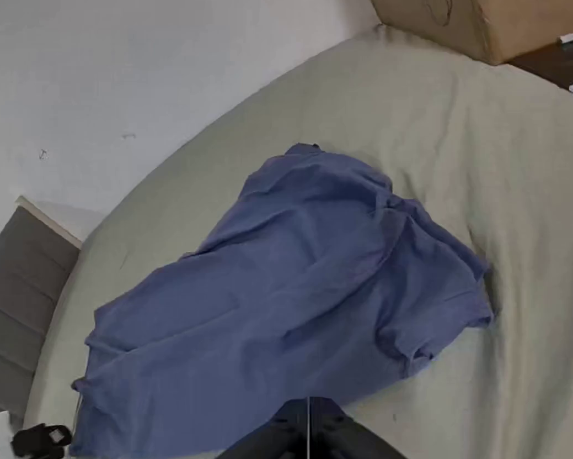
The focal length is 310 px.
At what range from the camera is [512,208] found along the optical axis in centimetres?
24.5

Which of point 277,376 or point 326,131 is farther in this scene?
point 326,131

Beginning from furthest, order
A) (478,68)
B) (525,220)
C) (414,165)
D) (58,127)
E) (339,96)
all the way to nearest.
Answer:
(58,127) > (339,96) > (478,68) > (414,165) > (525,220)

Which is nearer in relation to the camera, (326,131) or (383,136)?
(383,136)

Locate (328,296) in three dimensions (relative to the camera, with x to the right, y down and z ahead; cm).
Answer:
(4.0, 6.3, 28.8)

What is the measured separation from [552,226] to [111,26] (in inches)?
45.84

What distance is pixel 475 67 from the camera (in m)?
0.430

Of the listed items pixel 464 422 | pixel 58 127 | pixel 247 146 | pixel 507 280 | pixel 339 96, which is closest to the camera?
pixel 464 422

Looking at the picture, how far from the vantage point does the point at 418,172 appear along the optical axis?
0.342 m

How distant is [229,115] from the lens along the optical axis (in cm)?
96.4

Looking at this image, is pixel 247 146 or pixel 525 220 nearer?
pixel 525 220

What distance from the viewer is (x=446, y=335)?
20.6cm

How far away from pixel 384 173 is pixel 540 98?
0.253 m

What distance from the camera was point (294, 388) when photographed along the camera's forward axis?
0.252 m

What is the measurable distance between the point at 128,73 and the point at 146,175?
397 mm

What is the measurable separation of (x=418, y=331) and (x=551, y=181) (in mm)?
207

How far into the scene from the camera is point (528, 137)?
283 mm

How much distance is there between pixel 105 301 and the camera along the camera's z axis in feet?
2.106

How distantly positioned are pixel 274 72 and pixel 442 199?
84.3 centimetres

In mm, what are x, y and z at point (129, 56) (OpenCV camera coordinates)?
(-508, -575, 851)

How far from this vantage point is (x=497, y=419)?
0.495 ft

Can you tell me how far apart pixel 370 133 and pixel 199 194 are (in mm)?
384

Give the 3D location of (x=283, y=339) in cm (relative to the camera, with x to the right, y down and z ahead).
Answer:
(-0.3, 10.6, 29.1)
